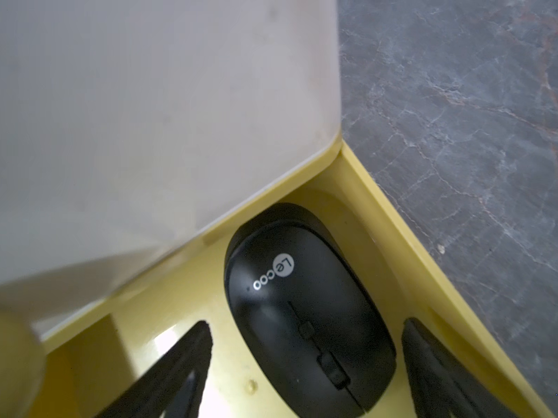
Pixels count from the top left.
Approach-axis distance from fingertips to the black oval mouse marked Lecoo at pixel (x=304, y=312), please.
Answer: approx. 0.006 m
